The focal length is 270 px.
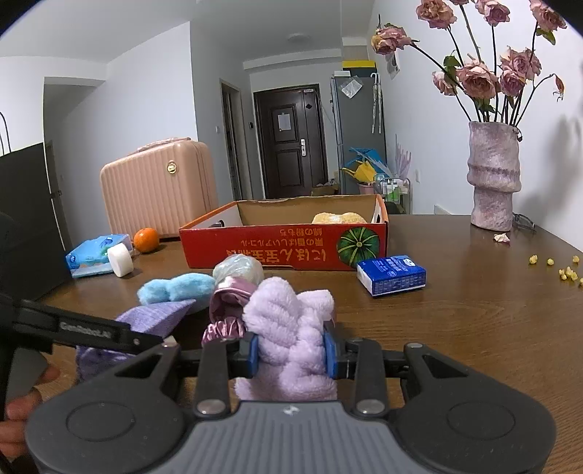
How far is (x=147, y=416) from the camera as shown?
0.155 ft

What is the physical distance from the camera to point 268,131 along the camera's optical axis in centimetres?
444.1

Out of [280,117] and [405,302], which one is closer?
[405,302]

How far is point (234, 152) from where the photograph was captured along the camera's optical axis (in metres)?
3.662

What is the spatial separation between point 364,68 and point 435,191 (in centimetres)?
208.3

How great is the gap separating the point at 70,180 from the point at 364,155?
13.296ft

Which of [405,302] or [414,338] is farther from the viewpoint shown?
[405,302]

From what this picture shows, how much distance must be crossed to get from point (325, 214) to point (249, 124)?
4357 mm

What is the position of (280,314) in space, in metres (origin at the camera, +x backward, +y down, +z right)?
(-0.120, 0.023, -0.006)

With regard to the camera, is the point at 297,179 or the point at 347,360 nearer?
the point at 347,360

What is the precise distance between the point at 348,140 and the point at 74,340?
3.094 meters

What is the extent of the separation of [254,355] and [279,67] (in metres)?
5.077

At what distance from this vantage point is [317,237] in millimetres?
364

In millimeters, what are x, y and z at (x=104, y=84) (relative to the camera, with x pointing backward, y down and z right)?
(-2287, -2321, -2433)

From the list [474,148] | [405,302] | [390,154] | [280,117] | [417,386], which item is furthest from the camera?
[280,117]

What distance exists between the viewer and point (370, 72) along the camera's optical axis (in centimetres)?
242.4

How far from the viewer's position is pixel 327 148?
14.583 ft

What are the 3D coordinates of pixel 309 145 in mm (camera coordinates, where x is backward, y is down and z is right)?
(-4463, -2080, 300)

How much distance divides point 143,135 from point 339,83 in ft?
7.556

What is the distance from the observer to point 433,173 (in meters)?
1.394

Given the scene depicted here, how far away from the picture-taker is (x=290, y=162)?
4.629 meters

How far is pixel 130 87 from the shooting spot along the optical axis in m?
2.304

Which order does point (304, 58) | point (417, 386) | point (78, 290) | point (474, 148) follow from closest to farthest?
1. point (417, 386)
2. point (78, 290)
3. point (474, 148)
4. point (304, 58)
